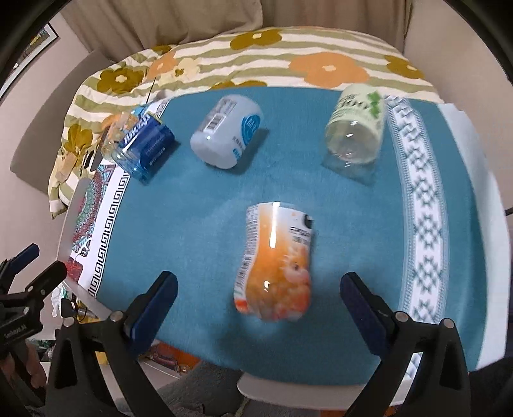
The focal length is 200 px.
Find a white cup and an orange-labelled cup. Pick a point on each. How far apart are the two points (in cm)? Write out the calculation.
White cup: at (228, 133), depth ≈ 17.8 cm
Orange-labelled cup: at (276, 263), depth ≈ 13.8 cm
Difference across the image ≈ 12.2 cm
Depth difference = 17.8 − 13.8 = 4.0 cm
Total distance = √(difference across the image² + depth difference²) = √(12.2² + 4.0²) = 12.8 cm
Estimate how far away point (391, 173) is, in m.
0.187
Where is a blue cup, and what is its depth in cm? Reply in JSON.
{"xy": [144, 144], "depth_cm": 21.3}
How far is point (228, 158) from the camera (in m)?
0.194
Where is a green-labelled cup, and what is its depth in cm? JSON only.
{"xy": [356, 131], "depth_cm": 15.6}
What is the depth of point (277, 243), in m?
0.143
